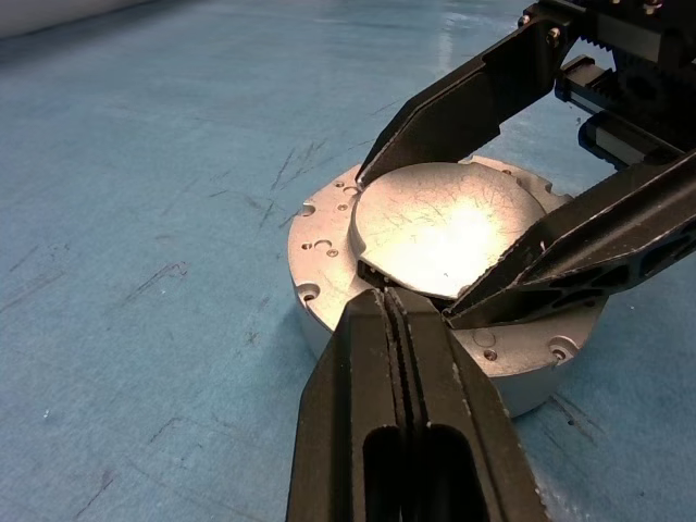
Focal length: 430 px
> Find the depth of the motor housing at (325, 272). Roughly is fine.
Close to 5 in.
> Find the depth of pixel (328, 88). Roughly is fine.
Close to 12 in.
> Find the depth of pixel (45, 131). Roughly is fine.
Close to 11 in.
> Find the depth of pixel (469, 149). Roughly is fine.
Close to 6 in.
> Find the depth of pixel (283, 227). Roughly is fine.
Close to 8 in.
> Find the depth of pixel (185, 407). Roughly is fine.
Close to 5 in.
